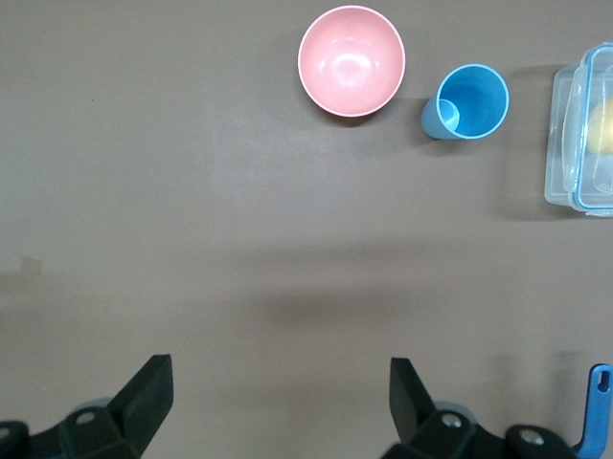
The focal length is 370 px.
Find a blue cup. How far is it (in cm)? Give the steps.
Position in the image: (469, 105)
Endpoints: (465, 65), (465, 139)
Size in pixels = 139 - 65 = 74 px
True size ≈ 9.1 cm
Depth = focal length × true size / size in pixels = 370 × 9.1 / 74 = 45.5 cm
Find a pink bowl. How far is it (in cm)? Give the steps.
Position in the image: (351, 50)
Endpoints: (298, 61), (404, 61)
Size in pixels = 404 - 298 = 106 px
True size ≈ 13.5 cm
Depth = focal length × true size / size in pixels = 370 × 13.5 / 106 = 47.1 cm
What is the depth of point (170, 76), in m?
0.52
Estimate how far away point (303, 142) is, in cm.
52.7
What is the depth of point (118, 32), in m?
0.51
